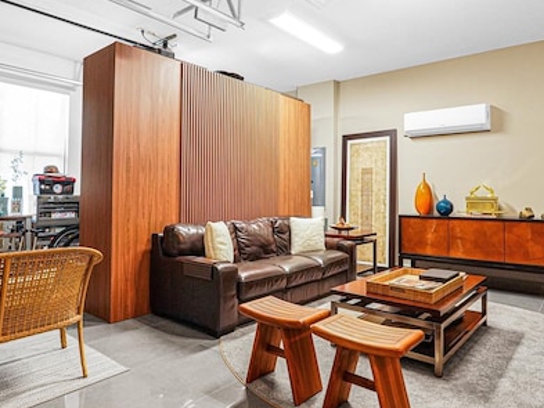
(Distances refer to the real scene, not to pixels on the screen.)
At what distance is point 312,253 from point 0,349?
10.3 feet

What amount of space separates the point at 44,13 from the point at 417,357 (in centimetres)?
488

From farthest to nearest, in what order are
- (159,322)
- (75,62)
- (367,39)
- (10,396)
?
(75,62), (367,39), (159,322), (10,396)

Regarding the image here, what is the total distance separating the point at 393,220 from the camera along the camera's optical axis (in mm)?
6380

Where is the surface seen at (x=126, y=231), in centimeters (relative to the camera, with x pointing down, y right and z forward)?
(26, -140, 374)

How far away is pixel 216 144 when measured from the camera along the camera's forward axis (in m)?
4.63

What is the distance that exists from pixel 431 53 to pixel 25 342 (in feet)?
19.2

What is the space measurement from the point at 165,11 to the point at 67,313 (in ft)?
10.9

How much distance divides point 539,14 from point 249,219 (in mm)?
4025

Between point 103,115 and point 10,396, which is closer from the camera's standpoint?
point 10,396

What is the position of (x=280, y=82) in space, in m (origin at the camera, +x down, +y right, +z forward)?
(-2.23, 0.14, 7.11)

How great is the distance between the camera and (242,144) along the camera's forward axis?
4965mm

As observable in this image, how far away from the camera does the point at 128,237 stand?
3.76 metres

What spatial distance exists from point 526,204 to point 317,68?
3525 millimetres

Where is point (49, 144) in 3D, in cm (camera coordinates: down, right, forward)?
(-97, -360, 617)

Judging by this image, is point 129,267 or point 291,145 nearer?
point 129,267

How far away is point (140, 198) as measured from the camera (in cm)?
385

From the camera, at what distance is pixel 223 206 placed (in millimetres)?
4732

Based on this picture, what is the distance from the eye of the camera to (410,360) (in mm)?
3001

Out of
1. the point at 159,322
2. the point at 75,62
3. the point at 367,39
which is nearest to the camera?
the point at 159,322

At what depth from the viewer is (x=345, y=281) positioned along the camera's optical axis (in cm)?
500

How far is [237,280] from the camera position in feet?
11.5

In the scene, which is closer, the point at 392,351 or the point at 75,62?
the point at 392,351
